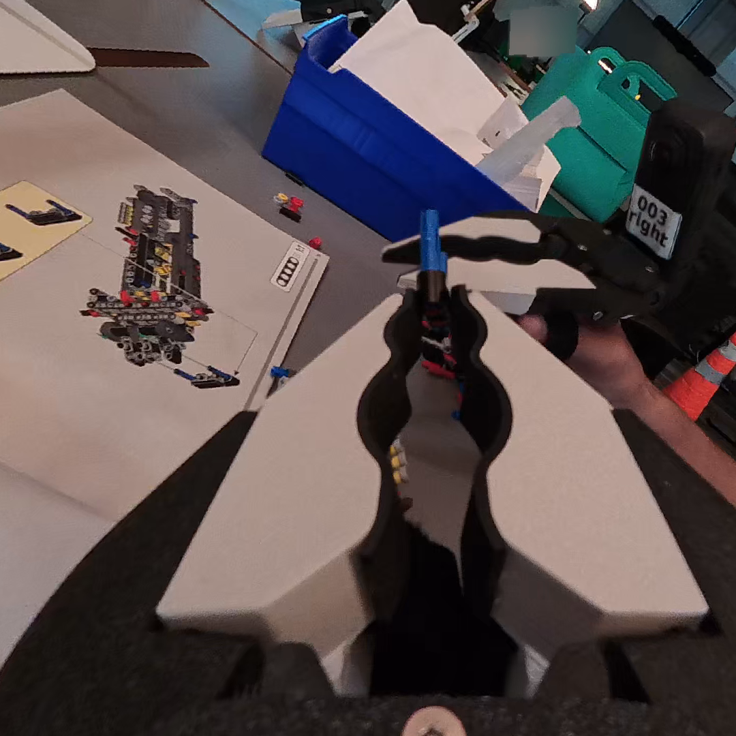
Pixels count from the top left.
> Need depth of the surface at [670, 609] from the camera.
A. 1.2 in B. 2.4 in
B
> Which one is closer up, the surface at [418, 60] or the surface at [587, 332]?
A. the surface at [587, 332] B. the surface at [418, 60]
A
> Measure how far the surface at [418, 60] and the surface at [587, 332] are from each other.
A. 16.1 in B. 8.7 in
A
> What's the camera's distance to the surface at [306, 443]?
A. 8.1 in B. 12.1 in C. 5.4 in D. 3.6 in
D
> Measure the surface at [666, 614] to the surface at [306, 443], straight line.
A. 2.2 in B. 1.5 in
A
> I'm trying to tell which is farther from the camera, the surface at [463, 632] or the surface at [666, 614].
A. the surface at [463, 632] B. the surface at [666, 614]
A
> How much distance lies between the surface at [559, 151] and the surface at [670, 609], point to point?
A. 98.1 in B. 328.4 in C. 53.6 in D. 179.5 in
C
